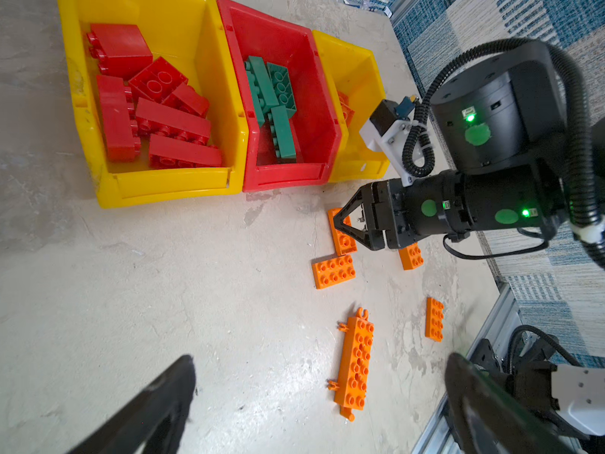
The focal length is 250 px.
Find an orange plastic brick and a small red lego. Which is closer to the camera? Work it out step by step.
Orange plastic brick: at (332, 271), depth ≈ 34.5 cm
Small red lego: at (120, 49), depth ≈ 23.6 cm
Compare the depths: 23.6 < 34.5
Closer to the camera: small red lego
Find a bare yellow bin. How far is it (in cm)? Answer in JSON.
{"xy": [181, 25], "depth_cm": 26.2}
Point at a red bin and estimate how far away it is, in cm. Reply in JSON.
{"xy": [264, 36], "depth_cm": 30.7}
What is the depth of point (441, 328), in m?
0.465
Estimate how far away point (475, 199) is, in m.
0.214
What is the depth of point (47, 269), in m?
0.201
